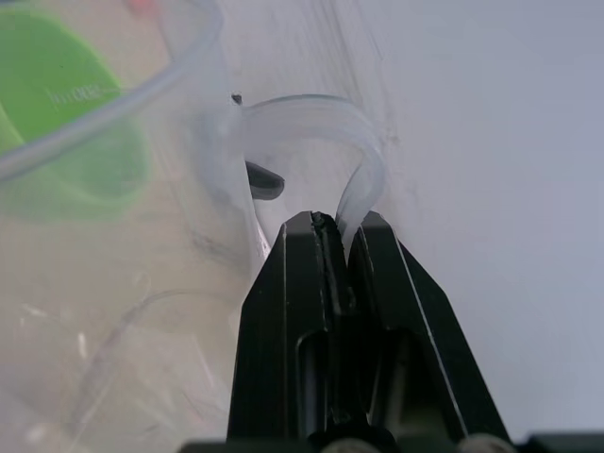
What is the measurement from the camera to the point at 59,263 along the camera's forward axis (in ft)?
0.506

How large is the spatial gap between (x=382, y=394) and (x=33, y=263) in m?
0.153

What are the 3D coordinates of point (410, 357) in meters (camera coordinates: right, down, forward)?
(0.016, 0.020, 0.055)

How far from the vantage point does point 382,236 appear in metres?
0.069

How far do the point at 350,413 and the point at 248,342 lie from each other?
0.022 metres

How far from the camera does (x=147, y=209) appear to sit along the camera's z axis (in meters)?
0.159

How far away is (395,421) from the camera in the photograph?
0.191 ft

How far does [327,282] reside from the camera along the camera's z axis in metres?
0.063

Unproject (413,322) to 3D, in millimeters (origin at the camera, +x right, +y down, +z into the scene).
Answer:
(17, 15, 55)

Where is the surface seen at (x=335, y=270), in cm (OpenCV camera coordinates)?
(0.6, 0.8, 6.5)

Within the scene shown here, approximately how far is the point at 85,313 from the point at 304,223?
122mm

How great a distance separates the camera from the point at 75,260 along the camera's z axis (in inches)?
6.16

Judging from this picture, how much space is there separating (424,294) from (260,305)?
27 millimetres

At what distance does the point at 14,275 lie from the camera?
0.146 metres

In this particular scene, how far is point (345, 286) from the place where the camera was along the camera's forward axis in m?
0.063

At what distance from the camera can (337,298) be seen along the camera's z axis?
0.060m
